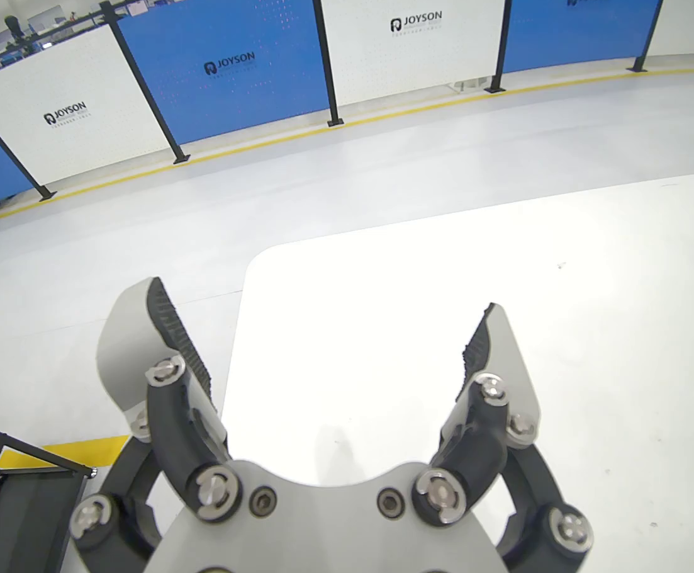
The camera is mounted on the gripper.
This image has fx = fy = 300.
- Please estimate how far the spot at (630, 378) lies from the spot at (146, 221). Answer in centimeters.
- 248.4 cm or so.
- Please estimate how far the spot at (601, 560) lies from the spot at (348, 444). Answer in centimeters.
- 18.4 cm or so.
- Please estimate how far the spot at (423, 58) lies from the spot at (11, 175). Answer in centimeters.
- 378.1 cm or so.
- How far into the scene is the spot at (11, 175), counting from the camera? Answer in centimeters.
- Somewhere near 237.7 cm.
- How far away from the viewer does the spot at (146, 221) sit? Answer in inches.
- It's about 79.5 in away.
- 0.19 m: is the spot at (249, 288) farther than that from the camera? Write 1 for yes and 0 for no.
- 1
